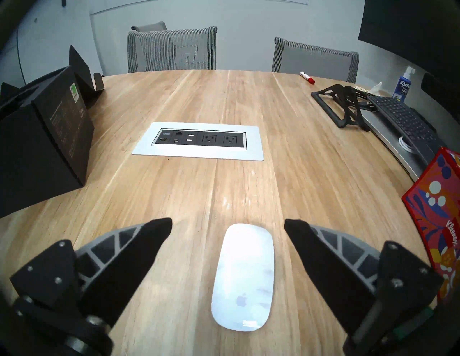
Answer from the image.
physical length of the smooth white rounded mouse: 11.1 cm
